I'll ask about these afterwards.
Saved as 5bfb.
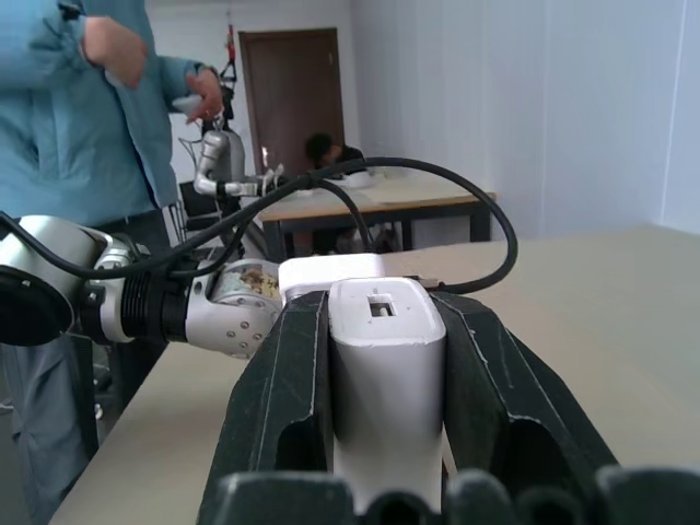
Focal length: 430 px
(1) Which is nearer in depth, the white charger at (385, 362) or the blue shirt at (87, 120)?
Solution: The white charger
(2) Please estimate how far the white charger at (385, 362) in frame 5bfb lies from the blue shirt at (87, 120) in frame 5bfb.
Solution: 99.2 cm
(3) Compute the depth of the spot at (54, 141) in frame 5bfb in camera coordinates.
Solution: 83.4 cm
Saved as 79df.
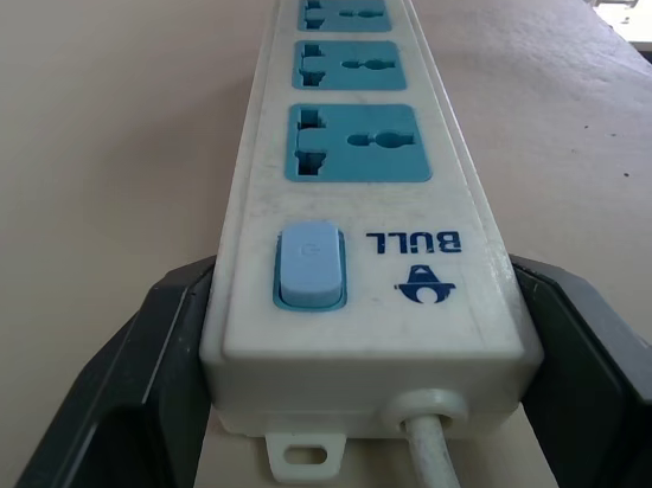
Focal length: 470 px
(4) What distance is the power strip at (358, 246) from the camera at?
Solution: 8.9 cm
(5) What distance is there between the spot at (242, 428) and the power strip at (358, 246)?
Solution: 4.2 cm
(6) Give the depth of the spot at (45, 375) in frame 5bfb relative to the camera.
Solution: 84.5 cm
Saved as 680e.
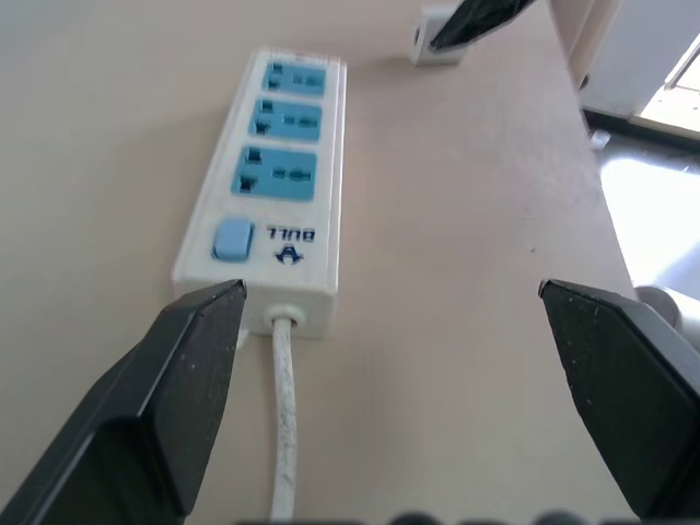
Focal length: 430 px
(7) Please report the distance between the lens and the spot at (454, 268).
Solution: 20.7 cm
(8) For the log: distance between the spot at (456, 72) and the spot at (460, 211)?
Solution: 15.9 cm
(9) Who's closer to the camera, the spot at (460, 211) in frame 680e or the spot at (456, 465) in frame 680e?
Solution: The spot at (456, 465) in frame 680e
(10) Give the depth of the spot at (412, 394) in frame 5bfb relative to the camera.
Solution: 7.8 cm
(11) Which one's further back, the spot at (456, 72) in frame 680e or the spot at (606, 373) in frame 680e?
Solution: The spot at (456, 72) in frame 680e
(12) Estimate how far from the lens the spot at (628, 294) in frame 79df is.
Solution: 13.0 cm
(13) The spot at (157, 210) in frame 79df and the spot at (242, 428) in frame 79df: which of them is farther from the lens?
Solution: The spot at (157, 210) in frame 79df
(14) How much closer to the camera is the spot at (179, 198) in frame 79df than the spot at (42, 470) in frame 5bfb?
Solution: 72.3 cm
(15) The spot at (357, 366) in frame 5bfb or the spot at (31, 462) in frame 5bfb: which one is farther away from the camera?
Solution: The spot at (31, 462) in frame 5bfb
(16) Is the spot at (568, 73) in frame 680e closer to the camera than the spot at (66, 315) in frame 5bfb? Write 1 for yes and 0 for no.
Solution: 0
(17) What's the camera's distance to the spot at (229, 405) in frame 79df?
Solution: 8.4 cm
